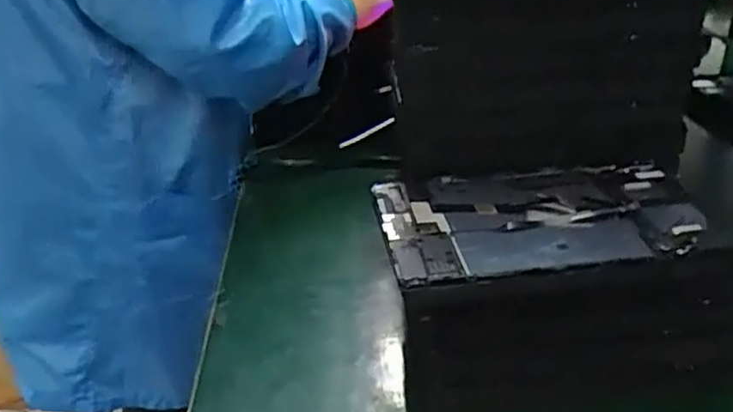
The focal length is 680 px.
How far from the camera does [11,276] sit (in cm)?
91.3

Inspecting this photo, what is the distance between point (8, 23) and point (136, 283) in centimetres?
35.1

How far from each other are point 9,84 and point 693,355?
2.659ft

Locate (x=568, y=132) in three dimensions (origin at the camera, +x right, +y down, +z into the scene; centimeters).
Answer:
(17.8, -6.5, 60.3)

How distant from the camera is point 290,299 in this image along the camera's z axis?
66.6 centimetres

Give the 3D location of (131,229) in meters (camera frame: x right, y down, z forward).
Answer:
(-0.283, 0.028, 0.823)

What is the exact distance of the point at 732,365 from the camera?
0.519m

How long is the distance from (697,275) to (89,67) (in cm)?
69.5

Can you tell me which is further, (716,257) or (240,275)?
(240,275)

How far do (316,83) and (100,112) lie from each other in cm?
26.3

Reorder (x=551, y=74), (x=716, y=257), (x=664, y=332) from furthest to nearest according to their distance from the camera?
(x=551, y=74) → (x=664, y=332) → (x=716, y=257)

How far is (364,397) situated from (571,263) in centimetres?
19.5

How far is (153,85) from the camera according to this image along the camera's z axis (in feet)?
2.657

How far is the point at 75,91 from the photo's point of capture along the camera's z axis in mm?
839

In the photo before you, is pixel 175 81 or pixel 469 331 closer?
pixel 469 331

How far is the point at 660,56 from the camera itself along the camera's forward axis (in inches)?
22.05

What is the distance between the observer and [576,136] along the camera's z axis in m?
0.603

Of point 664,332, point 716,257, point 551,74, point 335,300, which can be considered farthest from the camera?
point 335,300

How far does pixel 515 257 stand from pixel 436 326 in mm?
74

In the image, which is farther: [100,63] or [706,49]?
[706,49]

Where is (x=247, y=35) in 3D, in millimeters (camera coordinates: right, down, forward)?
(-123, -176, 706)

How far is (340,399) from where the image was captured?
1.760ft

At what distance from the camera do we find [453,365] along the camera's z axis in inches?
19.50
